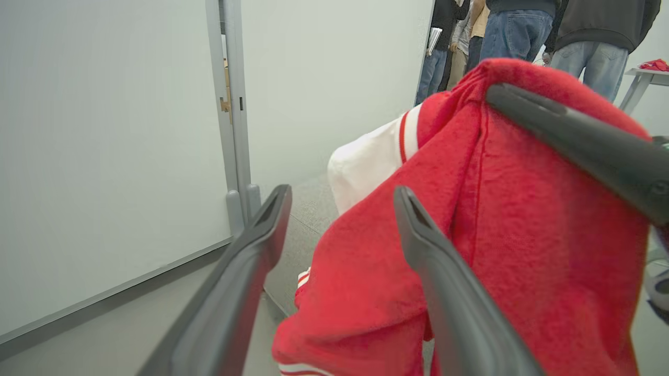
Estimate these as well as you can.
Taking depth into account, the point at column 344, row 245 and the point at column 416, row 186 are 4.9 cm apart.
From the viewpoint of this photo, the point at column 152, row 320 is 61.1 cm away.
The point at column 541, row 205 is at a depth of 10.5 cm.
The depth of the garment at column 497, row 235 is 11.1 cm.
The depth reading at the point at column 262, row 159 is 79.6 cm.
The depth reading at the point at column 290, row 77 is 77.3 cm.
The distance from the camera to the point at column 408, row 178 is 12.5 cm.
